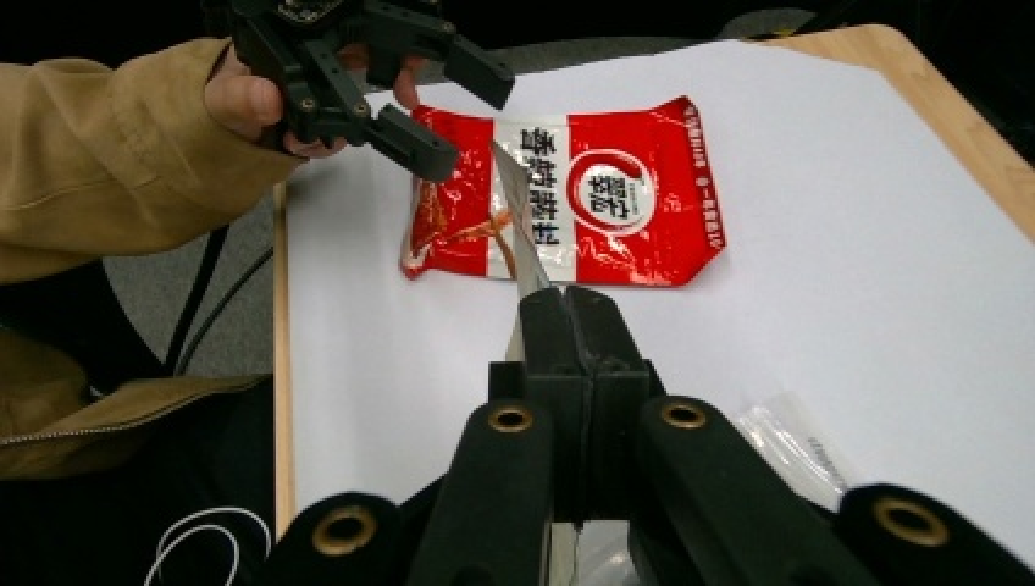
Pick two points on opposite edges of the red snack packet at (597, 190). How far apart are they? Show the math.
Physical size ≈ 20.7 cm
Endpoints: (416, 190), (714, 190)
Apparent size = 714 - 416 = 298 px
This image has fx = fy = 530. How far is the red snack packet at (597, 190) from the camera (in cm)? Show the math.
Depth = focal length × physical size / apparent size = 530 × 20.7 / 298 = 36.8 cm
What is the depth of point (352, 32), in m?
0.273
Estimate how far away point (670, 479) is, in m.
0.062
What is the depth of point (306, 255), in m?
0.361
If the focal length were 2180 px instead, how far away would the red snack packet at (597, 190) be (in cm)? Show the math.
Depth = focal length × physical size / apparent size = 2180 × 20.7 / 298 = 151.4 cm
